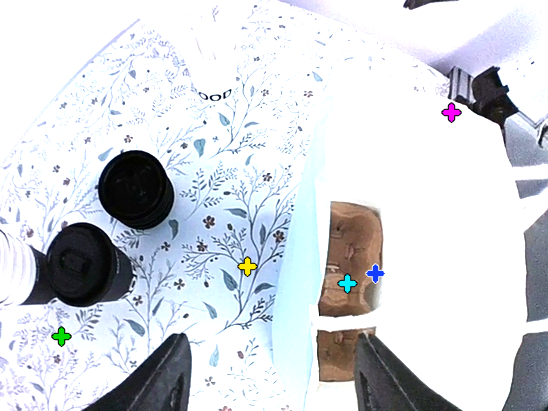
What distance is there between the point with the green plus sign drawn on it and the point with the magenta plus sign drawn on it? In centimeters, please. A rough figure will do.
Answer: 51 cm
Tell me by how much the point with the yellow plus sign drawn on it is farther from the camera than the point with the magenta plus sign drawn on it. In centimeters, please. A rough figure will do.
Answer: 20 cm
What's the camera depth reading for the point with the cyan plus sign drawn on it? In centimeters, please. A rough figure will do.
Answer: 33 cm
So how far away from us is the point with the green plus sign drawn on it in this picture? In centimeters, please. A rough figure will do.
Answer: 31 cm
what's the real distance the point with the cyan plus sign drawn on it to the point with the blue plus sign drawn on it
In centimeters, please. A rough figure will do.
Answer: 4 cm
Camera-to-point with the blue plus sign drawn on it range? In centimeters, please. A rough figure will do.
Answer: 34 cm
